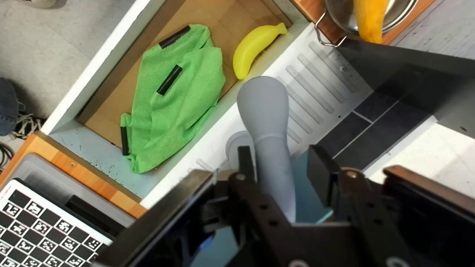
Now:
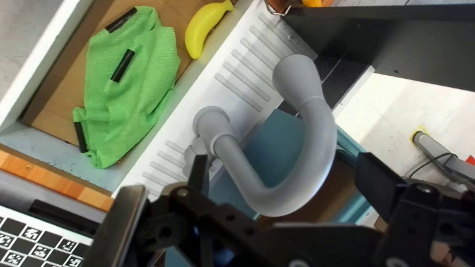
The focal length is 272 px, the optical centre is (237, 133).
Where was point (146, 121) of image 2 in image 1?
[182, 136]
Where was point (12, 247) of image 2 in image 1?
[47, 235]
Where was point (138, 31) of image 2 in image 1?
[189, 48]
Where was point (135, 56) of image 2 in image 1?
[182, 72]
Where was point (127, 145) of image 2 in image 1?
[163, 156]
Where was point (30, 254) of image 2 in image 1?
[61, 244]
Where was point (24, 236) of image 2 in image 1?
[58, 227]
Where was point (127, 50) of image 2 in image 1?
[176, 66]
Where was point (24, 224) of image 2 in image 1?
[59, 217]
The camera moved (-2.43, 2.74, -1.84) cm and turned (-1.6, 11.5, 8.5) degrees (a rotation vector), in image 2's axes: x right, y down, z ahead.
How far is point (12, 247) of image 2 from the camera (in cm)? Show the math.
In image 1: (47, 235)
Lens distortion: small
With the camera's turn undone = (47, 235) rotated by (1.6, -11.5, -8.5) degrees = (-24, 280)
Disparity in x = -24 - 12 = -36 px
Pixels from centre = -24 - 237 = -261 px
Depth = (focal length * move right - pixels from centre * move ahead) / disparity = (272 * (-2.43) - (-261) * (-1.84)) / (-36) = (-660.96 - 480.24) / (-36) = -1141.2 / (-36) = 31.7 cm
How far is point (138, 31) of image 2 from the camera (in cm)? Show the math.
In image 1: (189, 48)
Lens distortion: small
With the camera's turn undone = (189, 48) rotated by (1.6, -11.5, -8.5) degrees = (115, 47)
Disparity in x = 115 - 138 = -23 px
Pixels from centre = 115 - 237 = -122 px
Depth = (focal length * move right - pixels from centre * move ahead) / disparity = (272 * (-2.43) - (-122) * (-1.84)) / (-23) = (-660.96 - 224.48) / (-23) = -885.44 / (-23) = 38.5 cm
